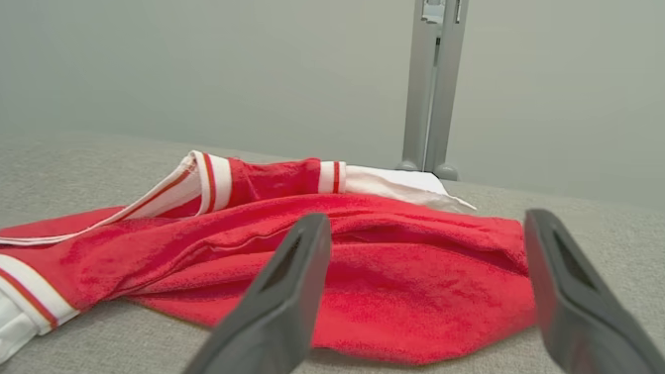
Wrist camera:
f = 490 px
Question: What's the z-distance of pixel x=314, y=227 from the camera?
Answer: Roughly 4.1 in.

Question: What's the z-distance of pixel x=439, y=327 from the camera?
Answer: Roughly 10.5 in.

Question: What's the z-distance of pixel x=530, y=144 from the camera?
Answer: Roughly 29.6 in.

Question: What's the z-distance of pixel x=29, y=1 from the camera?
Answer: Roughly 33.9 in.

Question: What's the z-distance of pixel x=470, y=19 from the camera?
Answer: Roughly 27.4 in.

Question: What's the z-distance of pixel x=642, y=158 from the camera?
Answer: Roughly 27.9 in.

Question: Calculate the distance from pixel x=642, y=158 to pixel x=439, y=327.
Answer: Roughly 24.9 in.

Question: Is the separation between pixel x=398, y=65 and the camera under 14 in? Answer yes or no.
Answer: No.

